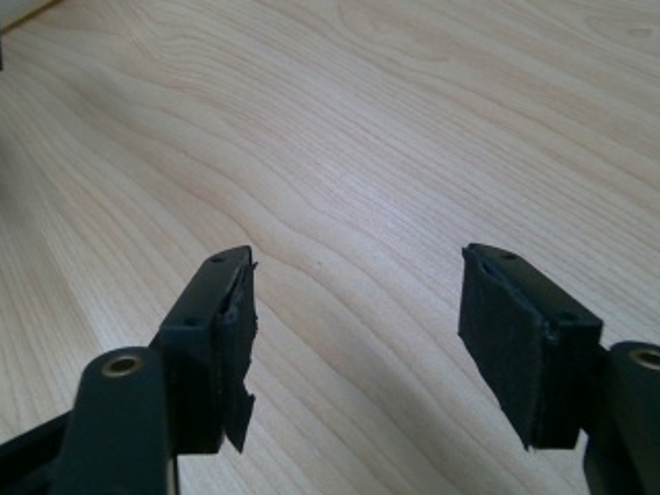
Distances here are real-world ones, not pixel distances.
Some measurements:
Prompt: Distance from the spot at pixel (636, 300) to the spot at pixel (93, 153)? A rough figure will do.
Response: That's roughly 24 cm.

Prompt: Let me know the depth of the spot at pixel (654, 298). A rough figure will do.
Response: Maybe 15 cm.

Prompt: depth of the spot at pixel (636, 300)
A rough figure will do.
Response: The spot at pixel (636, 300) sits about 15 cm away.

